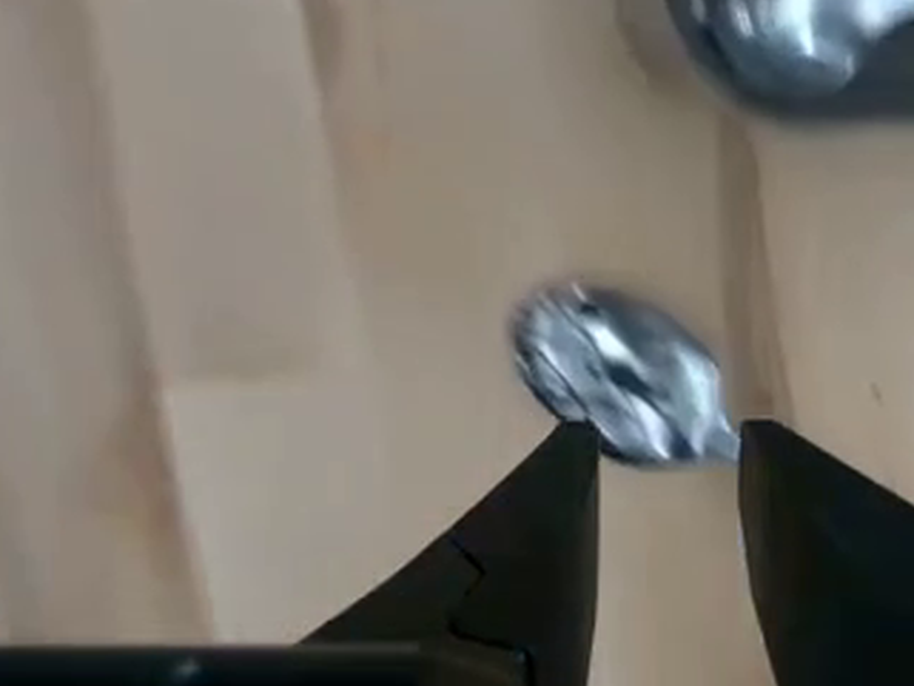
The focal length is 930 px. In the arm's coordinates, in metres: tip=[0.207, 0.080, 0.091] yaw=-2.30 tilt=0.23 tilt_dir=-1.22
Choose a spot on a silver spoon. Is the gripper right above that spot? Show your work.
Silver spoon: at (610, 360)
Spot straight below the gripper: (590, 306)
Offset right in the picture ≈ 0.004 m
Offset up in the picture ≈ -0.012 m
Picture right, in the arm's axes = (cos(yaw), sin(yaw)) = (cos(-2.30), sin(-2.30)) = (-0.666, -0.746)
Picture up, in the arm's axes = (-sin(yaw), cos(yaw)) = (0.746, -0.666)
Move = offset right · picture right + offset up · picture up = 0.004 · (-0.666, -0.746) + (-0.012) · (0.746, -0.666) = (-0.012, 0.005) m
Target = tip + move = (0.207, 0.080) + (-0.012, 0.005) = (0.195, 0.085) m
Length of the move = √((-0.012)² + 0.005²) = 0.013 m
Lined up (within 0.02 m)? 0.013 < 0.02, so yes
